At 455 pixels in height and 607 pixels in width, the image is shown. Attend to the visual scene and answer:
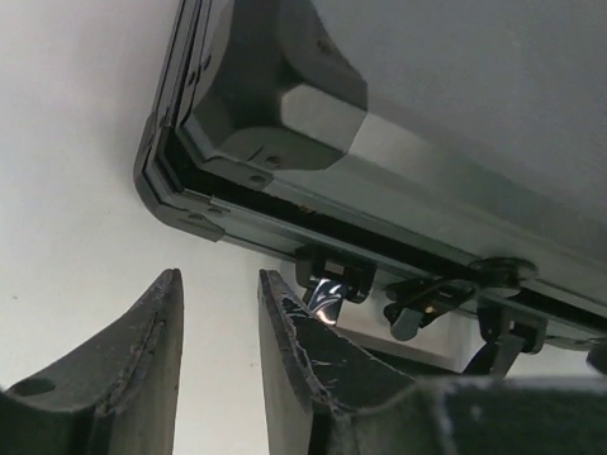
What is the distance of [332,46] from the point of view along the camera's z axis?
0.621ft

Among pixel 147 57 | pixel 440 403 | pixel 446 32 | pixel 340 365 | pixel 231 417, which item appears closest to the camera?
pixel 440 403

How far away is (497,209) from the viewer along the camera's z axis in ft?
0.748

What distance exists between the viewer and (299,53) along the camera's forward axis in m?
0.177

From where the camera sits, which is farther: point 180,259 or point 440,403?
point 180,259

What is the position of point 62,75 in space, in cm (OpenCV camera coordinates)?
(-11.9, -7.5, 25.4)

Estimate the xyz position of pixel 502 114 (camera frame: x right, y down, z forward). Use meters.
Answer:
(0.081, -0.047, 0.237)

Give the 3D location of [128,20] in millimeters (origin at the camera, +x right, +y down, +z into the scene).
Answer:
(-95, -112, 281)

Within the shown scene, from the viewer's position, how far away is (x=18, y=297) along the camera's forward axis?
219 mm

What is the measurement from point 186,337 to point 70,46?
0.157 m

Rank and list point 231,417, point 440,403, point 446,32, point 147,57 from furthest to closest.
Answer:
1. point 147,57
2. point 231,417
3. point 446,32
4. point 440,403

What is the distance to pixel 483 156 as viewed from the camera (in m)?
0.221

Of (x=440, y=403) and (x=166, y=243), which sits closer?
(x=440, y=403)

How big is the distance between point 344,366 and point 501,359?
25.2 cm

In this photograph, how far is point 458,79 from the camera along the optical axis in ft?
0.745

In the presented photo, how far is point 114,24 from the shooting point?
276mm

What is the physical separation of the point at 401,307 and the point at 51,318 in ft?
0.584

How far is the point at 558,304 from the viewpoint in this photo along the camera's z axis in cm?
31.3

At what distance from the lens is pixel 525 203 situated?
0.767 ft

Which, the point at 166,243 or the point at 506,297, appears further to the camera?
the point at 506,297

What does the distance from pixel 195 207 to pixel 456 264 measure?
126mm

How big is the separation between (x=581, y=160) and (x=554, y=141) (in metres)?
0.018

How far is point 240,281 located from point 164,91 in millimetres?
103
